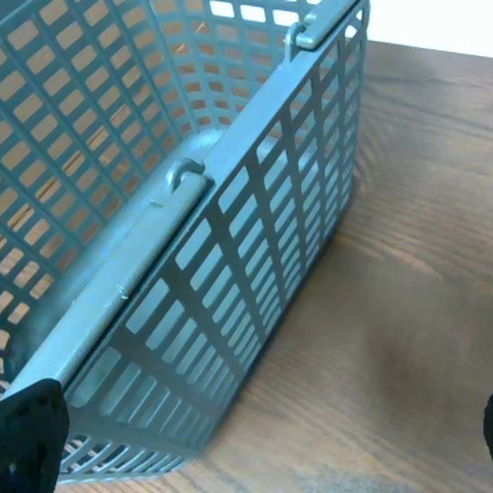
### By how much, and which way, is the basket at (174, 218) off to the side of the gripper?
Looks like 1.4 inches to the left.

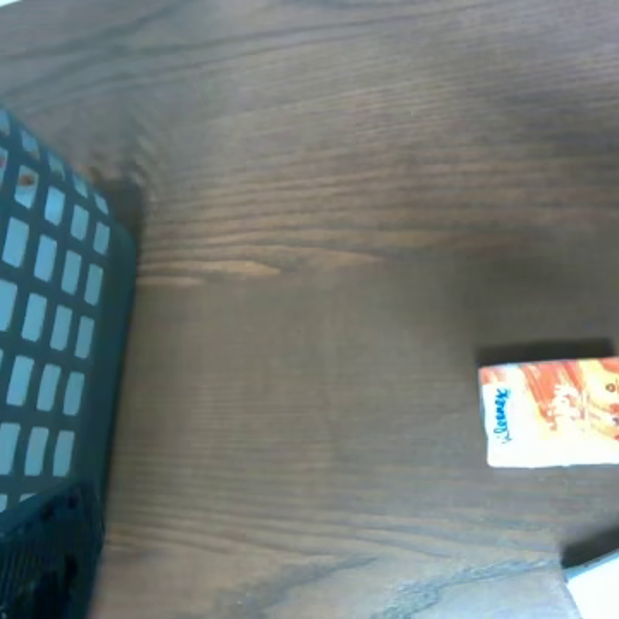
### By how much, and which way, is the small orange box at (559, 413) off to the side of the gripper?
Looks like 3.9 inches to the right.

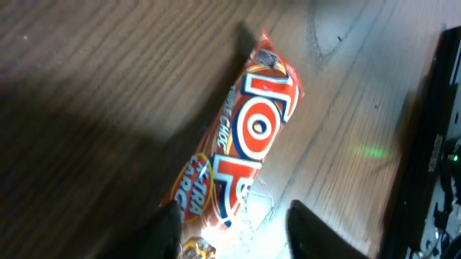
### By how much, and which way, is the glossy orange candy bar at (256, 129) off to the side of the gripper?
Looks like 0.5 inches to the right.

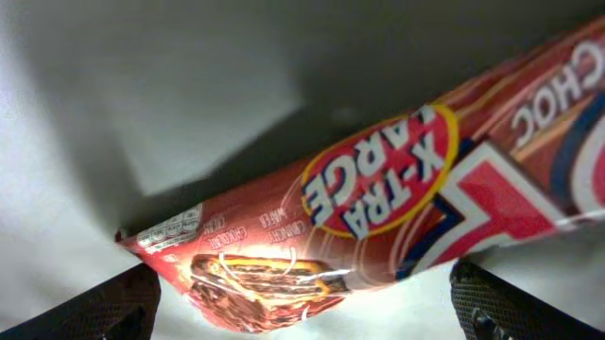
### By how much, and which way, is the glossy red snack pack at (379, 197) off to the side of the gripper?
Looks like 0.7 inches to the right.

